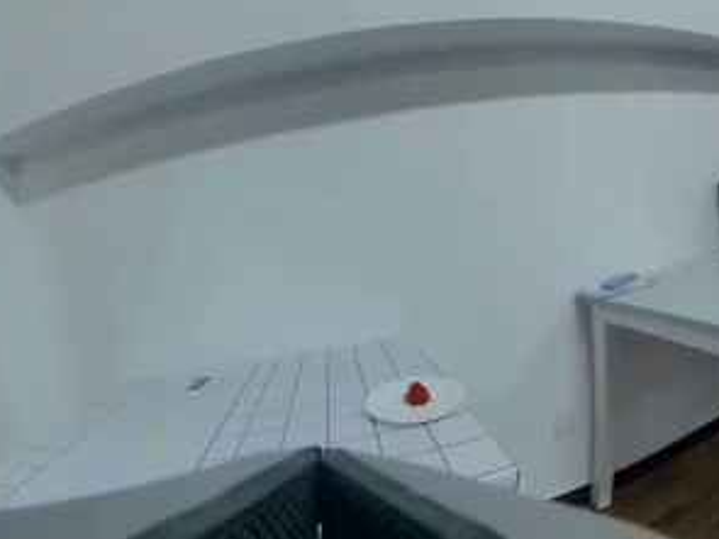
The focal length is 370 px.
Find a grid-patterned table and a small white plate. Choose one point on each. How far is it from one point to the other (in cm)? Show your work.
Grid-patterned table: at (252, 403), depth: about 66.1 cm
Small white plate: at (391, 408), depth: about 53.3 cm
Difference across the image: about 24.2 cm
Depth difference = 66.1 - 53.3 = 12.8 cm
Straight-line distance = sqrt(difference across the image^2 + depth difference^2) = sqrt(24.2^2 + 12.8^2) = 27.4 cm
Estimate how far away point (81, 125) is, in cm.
84.7
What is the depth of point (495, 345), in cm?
93.9
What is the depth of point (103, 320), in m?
0.929
